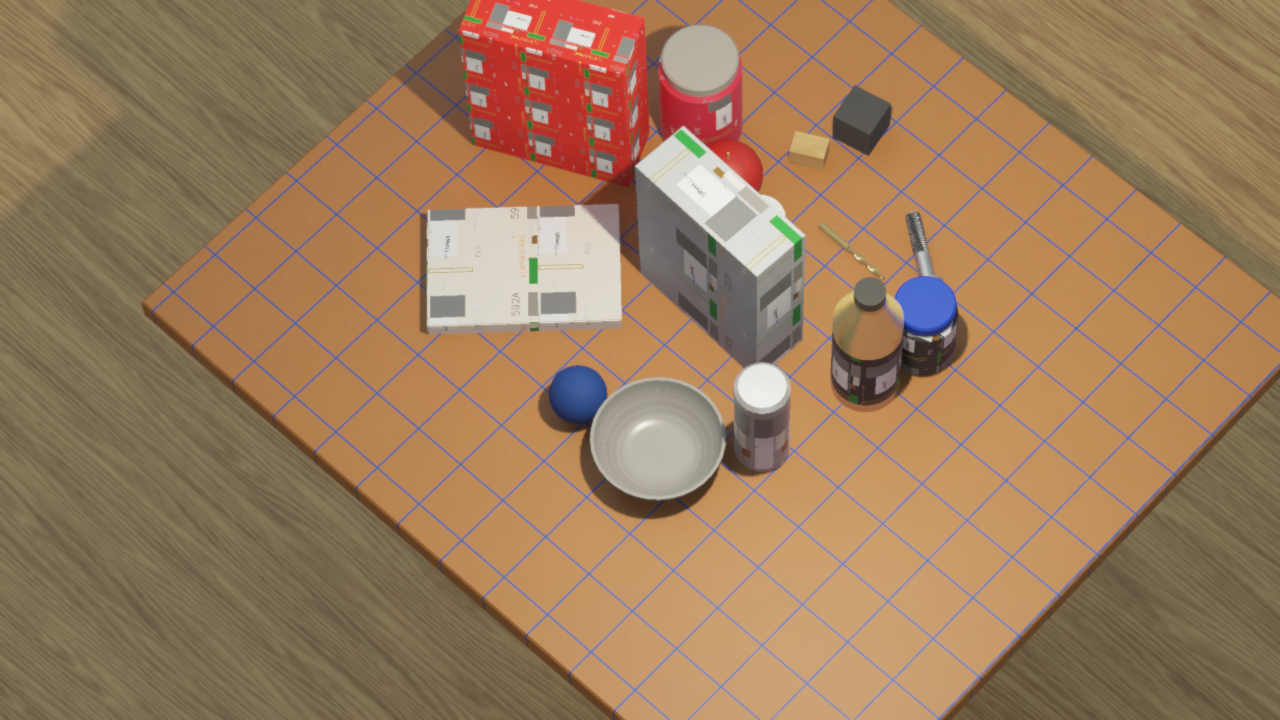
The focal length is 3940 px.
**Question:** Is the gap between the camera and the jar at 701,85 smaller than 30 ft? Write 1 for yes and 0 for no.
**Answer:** 1

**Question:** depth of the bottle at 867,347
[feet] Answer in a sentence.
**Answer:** The distance between the camera and the bottle at 867,347 comes out to 12.1 ft.

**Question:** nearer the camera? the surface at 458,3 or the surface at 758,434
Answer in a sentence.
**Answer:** In the comparison between the surface at 458,3 and the surface at 758,434, the closer to the camera is the surface at 758,434.

